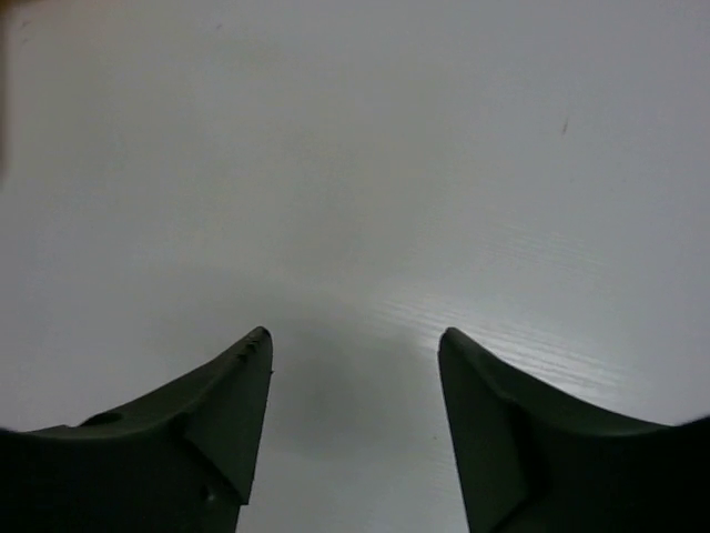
### Which has the larger distance to the camera, the point at (234, 435) or the point at (173, 359)?
the point at (173, 359)

### What depth does the camera see the point at (584, 328) at, in millimeters?
about 298 millimetres

### Which is nearer to us in this shot, the point at (343, 362) or the point at (172, 471)?
the point at (172, 471)

### Find which of the point at (113, 501) and the point at (383, 485) lies farther from the camera.
the point at (383, 485)

### Judging from the image, how far is the point at (383, 485) from the point at (343, 362), in millimeters?
about 86 millimetres

